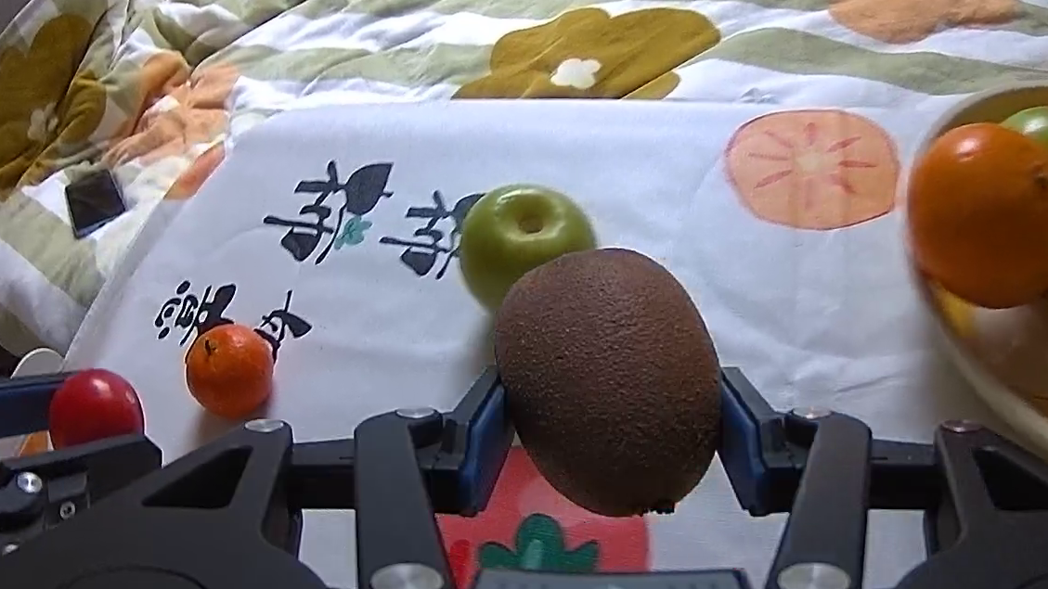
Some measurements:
### Which side of the green fruit at (518,227), right or left in the camera view, faces away from the dark phone at (96,198)? Return JSON.
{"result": "right"}

### If the items were numbered upward starting from the bottom of the picture, which of the green fruit at (518,227) or the brown kiwi at (606,361) gets the smaller number? Return JSON.
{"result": "the brown kiwi"}

### If a tape measure were stretched from the dark phone at (96,198) to the green fruit at (518,227), which way would it unroll in the image, right or left? Return JSON.
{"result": "right"}

